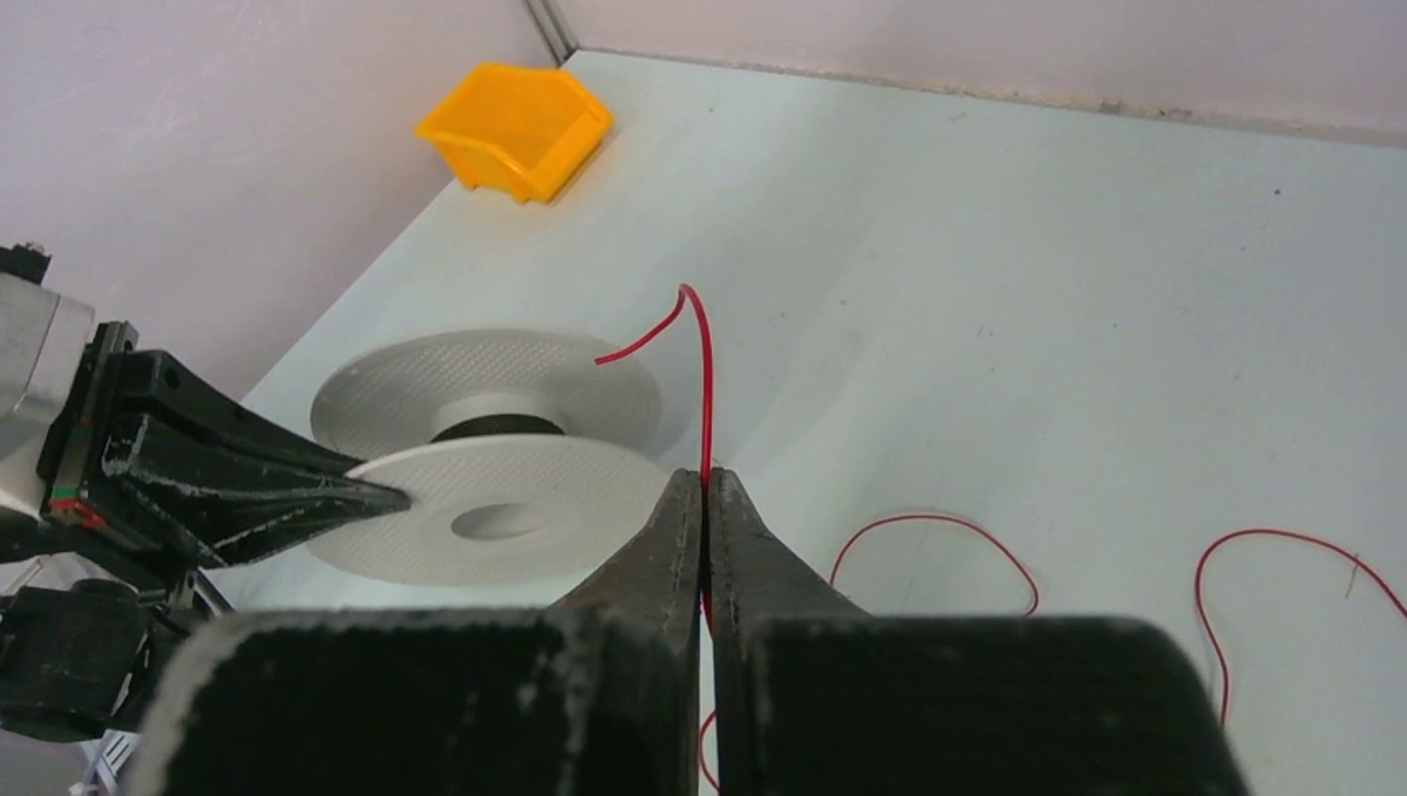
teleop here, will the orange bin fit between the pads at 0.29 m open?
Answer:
yes
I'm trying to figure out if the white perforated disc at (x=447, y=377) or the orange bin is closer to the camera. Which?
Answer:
white perforated disc
